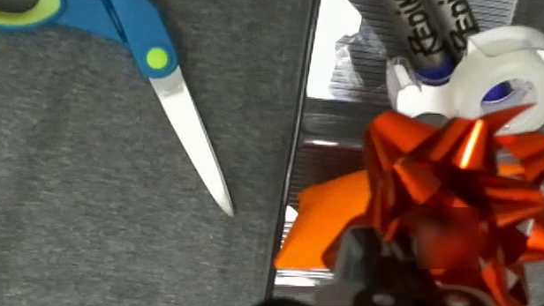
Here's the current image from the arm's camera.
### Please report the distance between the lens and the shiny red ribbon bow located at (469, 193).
161 mm.

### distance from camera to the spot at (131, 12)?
303 mm.

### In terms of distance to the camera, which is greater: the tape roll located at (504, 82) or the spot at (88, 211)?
The spot at (88, 211).

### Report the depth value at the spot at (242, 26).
324 mm.

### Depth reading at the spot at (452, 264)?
147 mm.

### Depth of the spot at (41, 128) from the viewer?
323 mm.

